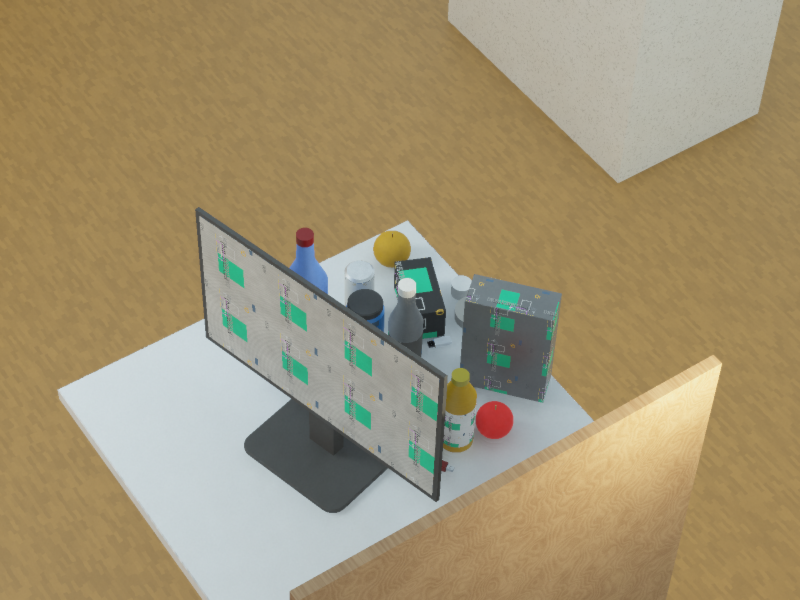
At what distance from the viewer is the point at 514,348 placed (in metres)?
3.257

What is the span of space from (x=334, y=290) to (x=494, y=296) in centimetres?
40.5

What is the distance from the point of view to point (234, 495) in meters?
3.202

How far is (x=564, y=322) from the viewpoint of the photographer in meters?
4.655

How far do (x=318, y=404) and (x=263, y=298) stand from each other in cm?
21.1

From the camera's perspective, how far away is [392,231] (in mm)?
3522

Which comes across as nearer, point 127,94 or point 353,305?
point 353,305

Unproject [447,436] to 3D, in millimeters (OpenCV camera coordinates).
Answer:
(80, 231, 3244)

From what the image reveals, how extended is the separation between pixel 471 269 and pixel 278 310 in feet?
5.721

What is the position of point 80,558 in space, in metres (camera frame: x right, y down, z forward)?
(-0.695, 0.563, 4.180)

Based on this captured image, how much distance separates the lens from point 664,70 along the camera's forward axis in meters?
4.744

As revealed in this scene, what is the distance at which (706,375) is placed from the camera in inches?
114.17

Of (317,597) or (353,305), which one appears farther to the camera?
(353,305)

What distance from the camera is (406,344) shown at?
3.281m

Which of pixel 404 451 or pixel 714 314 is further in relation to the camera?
pixel 714 314

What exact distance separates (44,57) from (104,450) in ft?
7.313

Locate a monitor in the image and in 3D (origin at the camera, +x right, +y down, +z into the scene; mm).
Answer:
(325,376), at (-120, 123, 3082)

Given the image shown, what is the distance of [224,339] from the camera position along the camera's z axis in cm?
324.7
